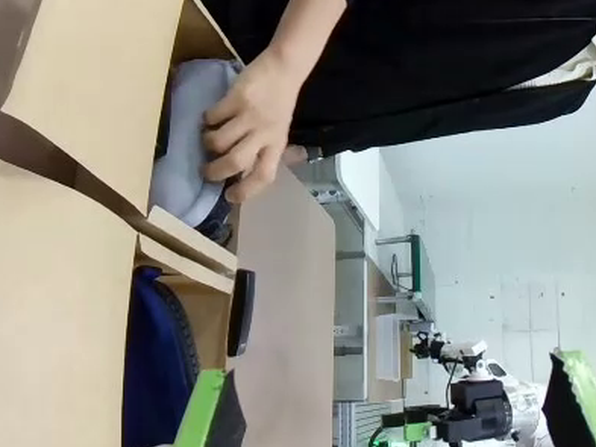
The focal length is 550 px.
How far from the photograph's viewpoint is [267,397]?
850 millimetres

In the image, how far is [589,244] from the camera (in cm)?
310.8

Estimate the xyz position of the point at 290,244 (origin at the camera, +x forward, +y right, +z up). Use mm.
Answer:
(1015, -15, -39)

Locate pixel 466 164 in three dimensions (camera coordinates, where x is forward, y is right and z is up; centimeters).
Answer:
(316.3, 99.8, 35.7)

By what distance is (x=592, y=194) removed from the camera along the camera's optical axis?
125.27 inches

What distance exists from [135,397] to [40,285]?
160mm

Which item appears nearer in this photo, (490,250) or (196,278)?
(196,278)

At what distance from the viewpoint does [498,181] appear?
327.6 cm

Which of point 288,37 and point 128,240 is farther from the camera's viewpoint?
point 288,37

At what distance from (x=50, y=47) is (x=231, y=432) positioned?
0.26 m

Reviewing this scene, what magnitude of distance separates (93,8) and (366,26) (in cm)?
49.2

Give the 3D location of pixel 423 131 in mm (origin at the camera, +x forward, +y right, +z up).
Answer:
(867, 202, 151)

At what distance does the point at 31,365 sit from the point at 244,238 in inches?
21.35

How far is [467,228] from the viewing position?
342.8 cm

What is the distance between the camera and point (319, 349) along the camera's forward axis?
113.1 cm

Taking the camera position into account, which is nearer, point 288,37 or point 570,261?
point 288,37

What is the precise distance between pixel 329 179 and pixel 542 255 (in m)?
2.19

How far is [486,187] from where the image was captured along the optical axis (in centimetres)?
337.9

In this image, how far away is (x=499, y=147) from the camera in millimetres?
2956

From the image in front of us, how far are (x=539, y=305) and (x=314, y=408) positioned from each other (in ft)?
8.26

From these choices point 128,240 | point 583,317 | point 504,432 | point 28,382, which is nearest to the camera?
point 28,382

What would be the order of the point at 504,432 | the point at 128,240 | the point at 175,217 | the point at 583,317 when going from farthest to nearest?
the point at 583,317 → the point at 504,432 → the point at 175,217 → the point at 128,240

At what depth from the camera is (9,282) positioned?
28.4 centimetres
